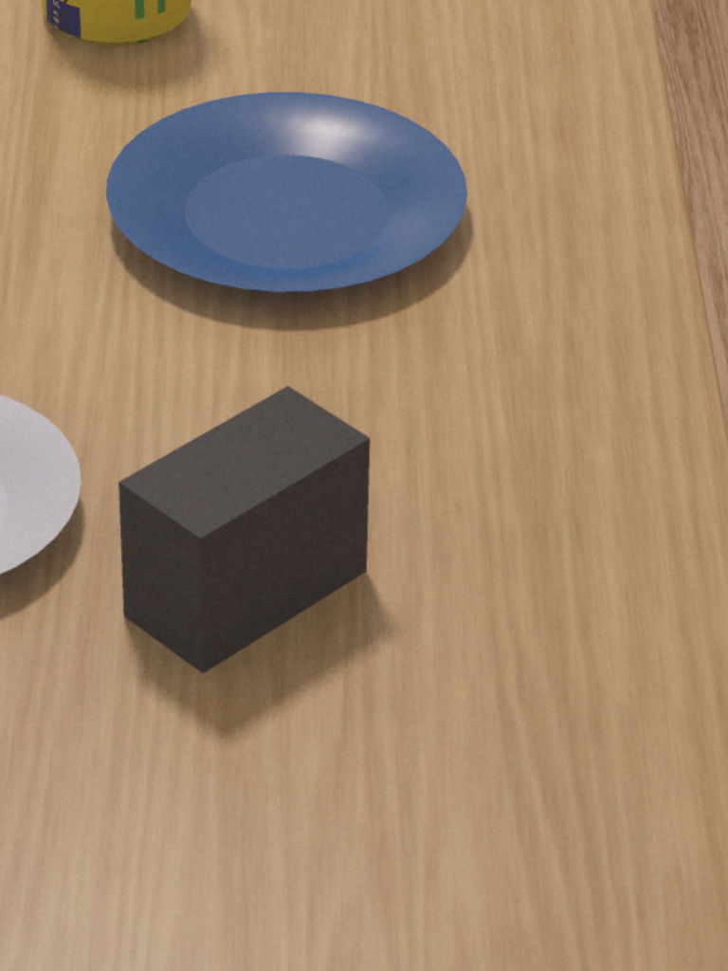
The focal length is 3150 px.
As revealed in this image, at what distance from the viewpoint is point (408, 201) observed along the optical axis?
163.3 centimetres

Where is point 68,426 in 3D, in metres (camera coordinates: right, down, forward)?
(-0.140, -0.028, 1.493)

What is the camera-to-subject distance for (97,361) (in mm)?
1533

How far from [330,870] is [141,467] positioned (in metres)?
0.274

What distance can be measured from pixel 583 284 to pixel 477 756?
1.150ft

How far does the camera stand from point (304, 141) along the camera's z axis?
1677 millimetres

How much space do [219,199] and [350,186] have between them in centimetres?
6.9

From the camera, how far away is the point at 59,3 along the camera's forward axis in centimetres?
175.4

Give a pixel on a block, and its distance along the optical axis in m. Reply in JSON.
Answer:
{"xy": [244, 527], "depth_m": 1.330}

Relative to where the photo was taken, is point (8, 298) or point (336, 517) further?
point (8, 298)

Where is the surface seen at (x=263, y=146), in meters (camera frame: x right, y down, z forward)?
(-0.053, -0.180, 1.675)

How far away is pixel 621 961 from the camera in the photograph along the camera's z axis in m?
1.233

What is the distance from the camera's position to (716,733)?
1.336 meters

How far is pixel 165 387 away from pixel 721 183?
1.404 metres

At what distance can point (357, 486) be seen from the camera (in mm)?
1377

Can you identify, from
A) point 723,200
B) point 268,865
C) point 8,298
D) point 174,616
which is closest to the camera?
point 268,865

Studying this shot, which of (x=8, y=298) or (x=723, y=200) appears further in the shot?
(x=723, y=200)

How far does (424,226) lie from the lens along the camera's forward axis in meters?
1.607
